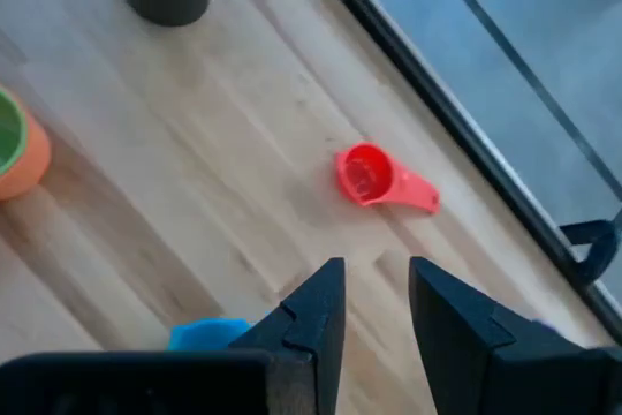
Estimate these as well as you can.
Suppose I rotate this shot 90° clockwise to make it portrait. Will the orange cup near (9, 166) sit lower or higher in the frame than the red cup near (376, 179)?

higher

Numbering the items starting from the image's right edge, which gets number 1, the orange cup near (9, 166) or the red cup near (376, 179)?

the red cup

